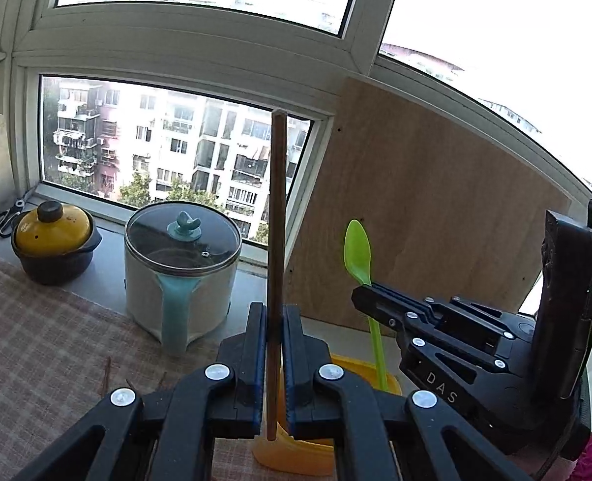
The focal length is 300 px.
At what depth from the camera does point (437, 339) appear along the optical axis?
14.5 cm

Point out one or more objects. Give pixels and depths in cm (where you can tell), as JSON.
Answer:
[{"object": "checked tabletop cloth", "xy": [0, 358]}, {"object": "orange holder", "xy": [300, 454], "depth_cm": 23.8}, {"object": "plain brown wooden chopstick", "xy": [277, 221]}]

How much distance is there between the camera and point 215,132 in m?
0.531

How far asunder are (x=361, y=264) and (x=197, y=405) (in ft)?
0.534

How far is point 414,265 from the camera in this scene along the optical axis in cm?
50.9

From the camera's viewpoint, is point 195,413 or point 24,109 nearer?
point 195,413

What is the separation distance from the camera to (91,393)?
0.955ft

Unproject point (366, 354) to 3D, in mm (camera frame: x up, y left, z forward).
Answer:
(-208, -130, 517)

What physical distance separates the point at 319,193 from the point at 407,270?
210 millimetres

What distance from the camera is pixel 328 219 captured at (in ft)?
1.574

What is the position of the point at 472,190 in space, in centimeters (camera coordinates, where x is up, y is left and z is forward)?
(8.4, -30.5, 45.5)

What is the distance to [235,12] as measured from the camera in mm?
365

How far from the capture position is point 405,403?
7.0cm

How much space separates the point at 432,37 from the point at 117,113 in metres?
0.636

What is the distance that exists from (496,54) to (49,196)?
1048 millimetres

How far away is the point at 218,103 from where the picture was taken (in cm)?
49.9

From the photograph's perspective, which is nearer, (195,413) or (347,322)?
(195,413)

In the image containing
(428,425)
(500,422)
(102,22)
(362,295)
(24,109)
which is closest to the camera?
(428,425)
